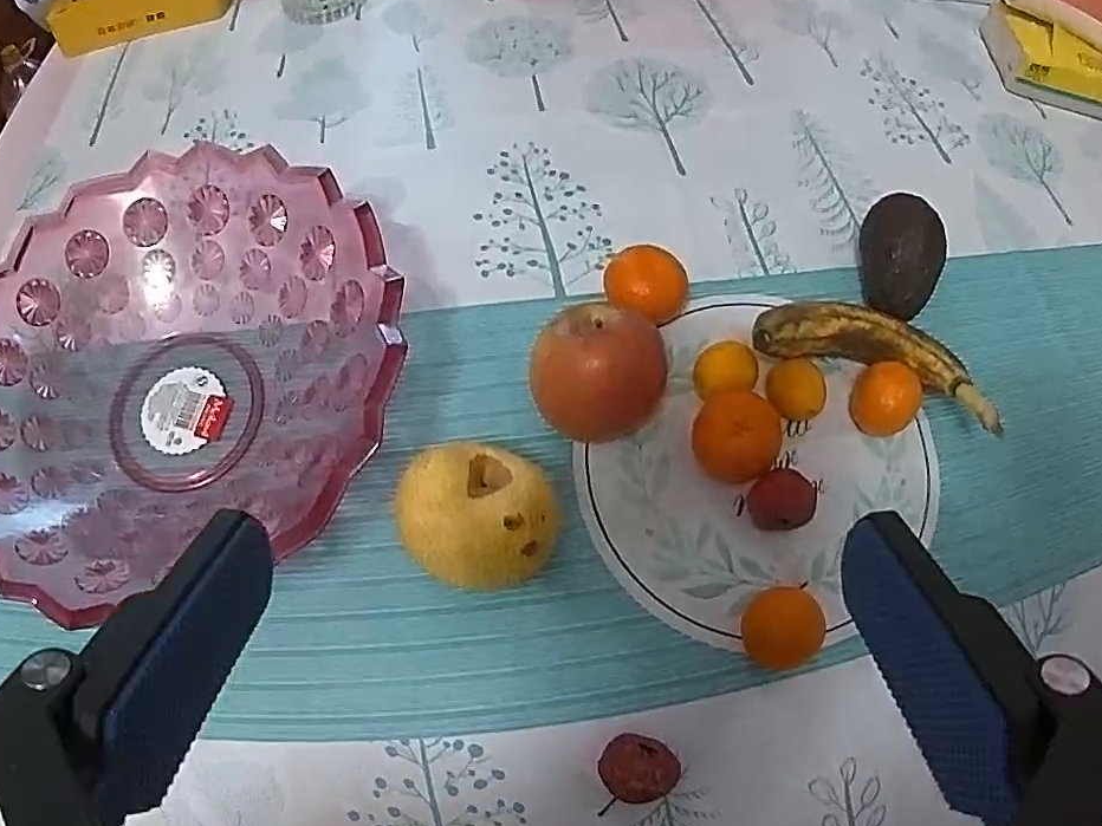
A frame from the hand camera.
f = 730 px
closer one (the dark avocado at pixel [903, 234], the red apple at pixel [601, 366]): the red apple
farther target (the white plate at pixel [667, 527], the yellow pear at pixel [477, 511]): the white plate
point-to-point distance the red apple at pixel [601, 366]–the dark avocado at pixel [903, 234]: 20.5 centimeters
